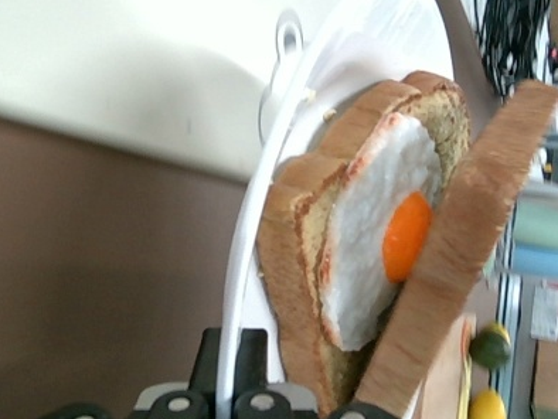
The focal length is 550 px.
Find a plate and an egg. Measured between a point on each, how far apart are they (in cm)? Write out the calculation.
Plate: pixel (384, 33), depth: about 20.4 cm
Egg: pixel (378, 224), depth: about 18.7 cm
Offset in the image plane: about 6.9 cm
Depth offset = 20.4 - 18.7 = 1.7 cm
Distance = sqrt(offset in the image plane^2 + depth offset^2) = sqrt(6.9^2 + 1.7^2) = 7.1 cm
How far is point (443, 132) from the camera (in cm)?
22.5
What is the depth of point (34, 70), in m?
0.190
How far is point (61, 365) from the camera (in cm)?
20.7
